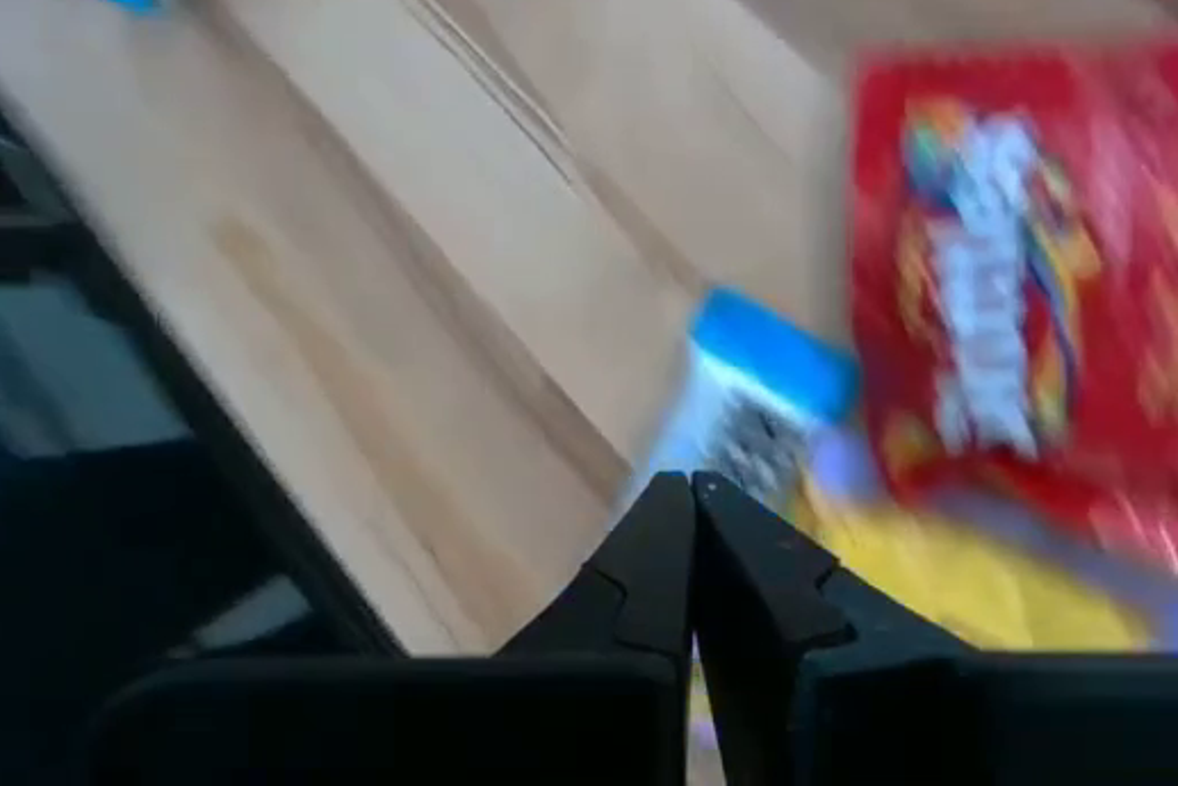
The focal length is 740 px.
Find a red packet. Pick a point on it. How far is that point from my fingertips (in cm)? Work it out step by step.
Where the fingertips would meet: at (699, 503), depth ≈ 10.9 cm
Red packet: at (1092, 190), depth ≈ 11.6 cm
Ahead = object depth - fingertip depth = 11.6 - 10.9 = 0.7 cm
Right of the fingertips ≈ 6.3 cm
Down from the fingertips ≈ -4.8 cm
Distance = √(ahead² + right² + down²) = √(0.7² + 6.3² + (-4.8)²) = 8.0 cm
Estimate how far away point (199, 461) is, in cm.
24.3
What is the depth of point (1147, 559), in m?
0.12
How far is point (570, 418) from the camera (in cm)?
17.6
